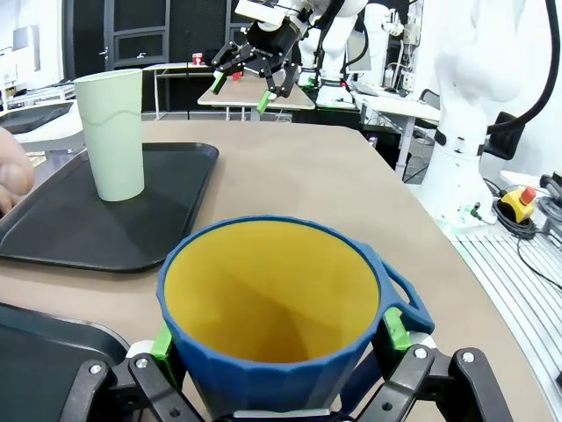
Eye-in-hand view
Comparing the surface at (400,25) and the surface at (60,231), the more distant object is the surface at (400,25).
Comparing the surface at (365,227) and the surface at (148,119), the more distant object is the surface at (148,119).
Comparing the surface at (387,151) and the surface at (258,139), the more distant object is the surface at (387,151).
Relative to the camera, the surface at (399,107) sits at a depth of 1.72 m.
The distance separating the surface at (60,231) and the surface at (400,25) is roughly 3.01 m.
